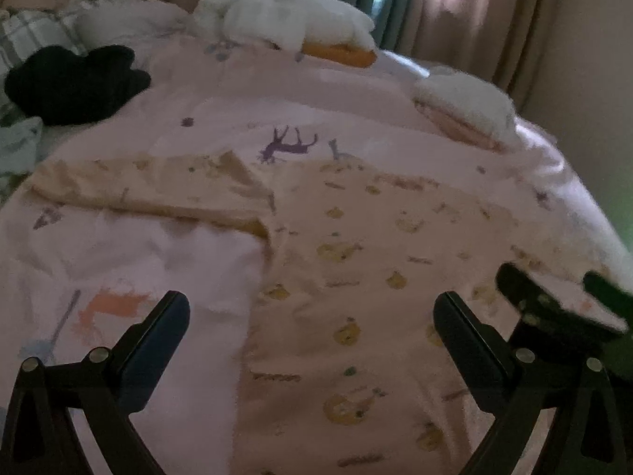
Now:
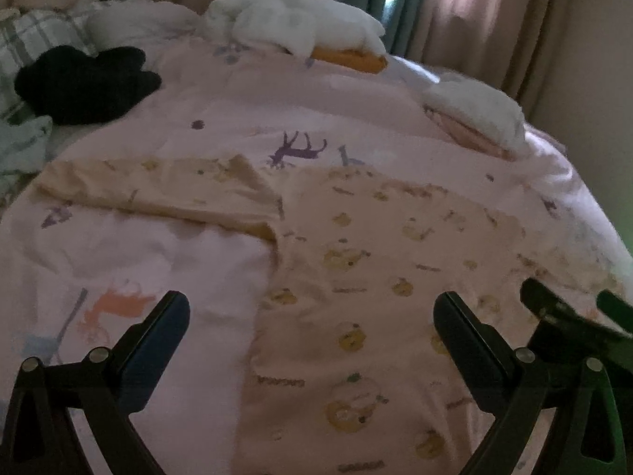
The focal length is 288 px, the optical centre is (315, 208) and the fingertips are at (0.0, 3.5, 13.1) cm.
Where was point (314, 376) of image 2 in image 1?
[310, 371]
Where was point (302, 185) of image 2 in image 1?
[294, 180]
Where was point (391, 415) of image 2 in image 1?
[389, 408]
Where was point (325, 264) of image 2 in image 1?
[318, 259]
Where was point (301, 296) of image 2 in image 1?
[295, 291]
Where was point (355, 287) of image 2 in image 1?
[349, 281]
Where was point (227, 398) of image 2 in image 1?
[224, 395]
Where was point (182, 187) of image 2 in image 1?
[175, 185]
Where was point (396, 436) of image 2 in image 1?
[394, 429]
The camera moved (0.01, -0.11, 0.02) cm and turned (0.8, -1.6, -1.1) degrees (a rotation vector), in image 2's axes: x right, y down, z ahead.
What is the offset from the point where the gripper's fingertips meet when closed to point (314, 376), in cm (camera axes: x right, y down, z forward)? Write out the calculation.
Match in image 1: (310, 371)
Lens distortion: too large to triangulate
Depth ≈ 18.0 cm
Right of the camera ≈ -0.1 cm
Down from the camera ≈ 12.0 cm
From the fingertips = (right, down, depth) - fingertips = (-0.1, 12.0, 18.0) - (0.0, 3.5, 13.1) = (-0.1, 8.5, 4.9) cm
Would the fingertips close on that exact spot? no
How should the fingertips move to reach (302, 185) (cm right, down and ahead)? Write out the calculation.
Match in image 1: (294, 180)
Lens distortion: small
Corrected for the turn = (294, 180) rotated by (-0.8, 1.6, 1.1) degrees = (303, 184)
Parallax in x = 303 - 302 = 1 px, too small to triangulate
Depth ≈ 36.7 cm
Right of the camera = (x - centre x) * depth / focal length = (302 - 315) * 36.7 / 288 = -1.7 cm
Down from the camera = (y - centre y) * depth / focal length = (185 - 208) * 36.7 / 288 = -2.9 cm
From the fingertips = (right, down, depth) - fingertips = (-1.7, -2.9, 36.7) - (0.0, 3.5, 13.1) = (-1.7, -6.4, 23.6) cm
Would the fingertips close on that exact spot? no
